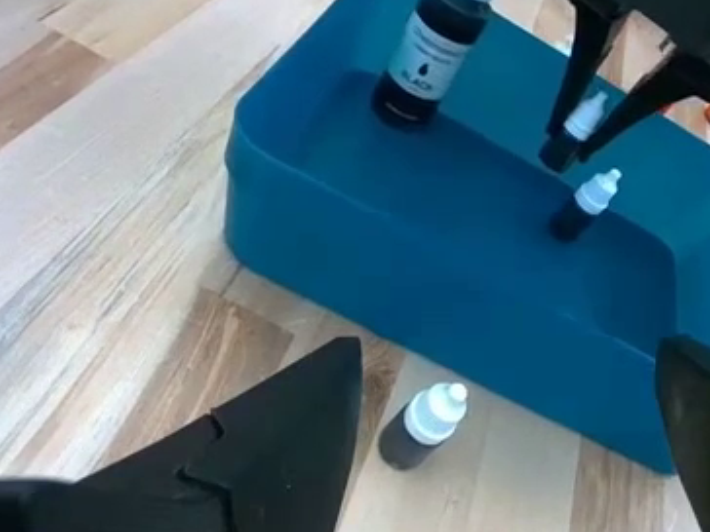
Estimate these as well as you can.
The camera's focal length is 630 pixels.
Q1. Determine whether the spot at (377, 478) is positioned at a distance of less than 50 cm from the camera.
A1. Yes

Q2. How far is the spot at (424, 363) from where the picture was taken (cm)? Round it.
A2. I'd say 27 cm.

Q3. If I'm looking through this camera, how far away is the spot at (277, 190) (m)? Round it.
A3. Depth: 0.23 m.

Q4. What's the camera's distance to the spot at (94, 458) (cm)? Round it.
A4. The camera is 21 cm from the spot at (94, 458).

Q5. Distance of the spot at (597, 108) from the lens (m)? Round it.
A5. Somewhere near 0.32 m.

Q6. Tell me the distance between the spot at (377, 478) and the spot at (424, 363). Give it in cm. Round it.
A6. My estimate is 6 cm.

